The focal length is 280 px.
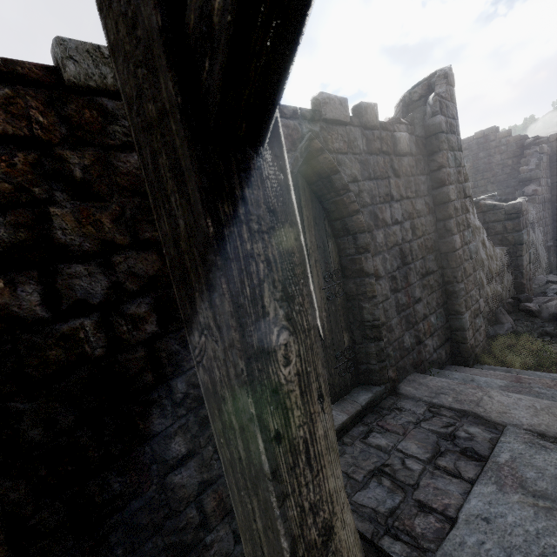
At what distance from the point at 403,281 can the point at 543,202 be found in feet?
48.8

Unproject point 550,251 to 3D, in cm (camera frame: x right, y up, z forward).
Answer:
(1434, 145, 1469)

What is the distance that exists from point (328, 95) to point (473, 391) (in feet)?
16.5

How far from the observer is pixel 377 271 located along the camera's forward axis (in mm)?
4785

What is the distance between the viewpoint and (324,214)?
443 cm

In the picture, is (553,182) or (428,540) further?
(553,182)

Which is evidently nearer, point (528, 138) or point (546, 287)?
point (546, 287)

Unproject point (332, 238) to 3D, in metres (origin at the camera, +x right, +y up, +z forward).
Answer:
(0.88, 0.65, 4.56)

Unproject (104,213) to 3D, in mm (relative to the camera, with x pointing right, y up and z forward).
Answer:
(-1415, 528, 2270)

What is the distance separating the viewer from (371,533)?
2.85 m

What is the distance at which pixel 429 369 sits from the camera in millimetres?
5855

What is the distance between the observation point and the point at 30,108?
6.47ft

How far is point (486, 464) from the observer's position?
3.27m

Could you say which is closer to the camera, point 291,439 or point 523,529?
point 291,439

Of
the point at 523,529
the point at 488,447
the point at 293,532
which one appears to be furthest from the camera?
the point at 488,447

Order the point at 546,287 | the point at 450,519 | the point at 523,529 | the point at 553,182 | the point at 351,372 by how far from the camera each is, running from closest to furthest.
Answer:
the point at 523,529 → the point at 450,519 → the point at 351,372 → the point at 546,287 → the point at 553,182

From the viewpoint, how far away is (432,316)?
5.99 meters

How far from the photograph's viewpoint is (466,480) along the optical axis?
125 inches

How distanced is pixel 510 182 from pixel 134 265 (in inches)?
859

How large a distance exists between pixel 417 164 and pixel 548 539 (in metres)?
5.75

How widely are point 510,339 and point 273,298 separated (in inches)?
371

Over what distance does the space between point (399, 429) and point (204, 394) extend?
4293 mm

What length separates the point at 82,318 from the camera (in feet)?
7.11
